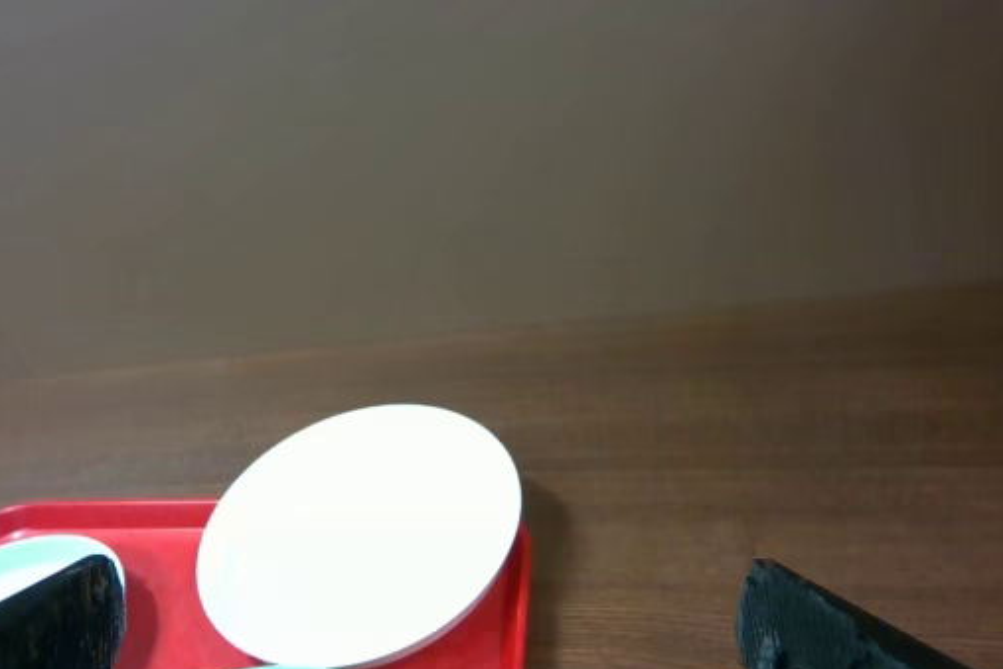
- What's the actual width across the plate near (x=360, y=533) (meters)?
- About 0.176 m across.
